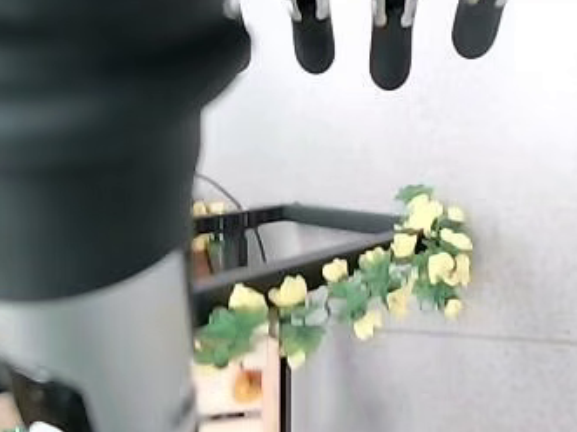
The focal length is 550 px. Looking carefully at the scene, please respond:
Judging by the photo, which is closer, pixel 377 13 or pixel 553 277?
pixel 377 13

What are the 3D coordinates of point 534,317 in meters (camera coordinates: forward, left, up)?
(0.759, -0.345, -0.143)

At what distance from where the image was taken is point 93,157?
0.232ft

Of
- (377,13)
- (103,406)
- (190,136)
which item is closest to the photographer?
(190,136)

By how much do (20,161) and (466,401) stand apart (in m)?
0.882

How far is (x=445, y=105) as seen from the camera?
83.6 centimetres

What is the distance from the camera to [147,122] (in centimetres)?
6.9

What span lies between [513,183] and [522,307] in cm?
17.7

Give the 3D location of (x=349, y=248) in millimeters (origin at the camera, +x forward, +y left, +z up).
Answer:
(626, -70, -37)

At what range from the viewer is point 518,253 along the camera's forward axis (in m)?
0.771

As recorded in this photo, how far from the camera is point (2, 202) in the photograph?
2.92 inches

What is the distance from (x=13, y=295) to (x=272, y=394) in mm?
450

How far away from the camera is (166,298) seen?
10.5 centimetres

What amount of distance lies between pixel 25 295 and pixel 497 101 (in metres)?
0.792

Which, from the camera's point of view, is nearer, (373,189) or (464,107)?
(464,107)

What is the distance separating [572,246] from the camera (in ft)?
2.354

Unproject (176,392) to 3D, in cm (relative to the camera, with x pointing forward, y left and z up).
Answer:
(12.6, 2.5, -3.9)

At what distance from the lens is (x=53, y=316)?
0.299ft

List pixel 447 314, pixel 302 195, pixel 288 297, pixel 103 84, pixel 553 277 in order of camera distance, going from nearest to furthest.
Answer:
pixel 103 84 → pixel 288 297 → pixel 553 277 → pixel 447 314 → pixel 302 195

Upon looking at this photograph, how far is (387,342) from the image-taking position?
94.0 centimetres

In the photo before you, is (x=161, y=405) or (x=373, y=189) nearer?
(x=161, y=405)

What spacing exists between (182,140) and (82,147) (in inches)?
0.63
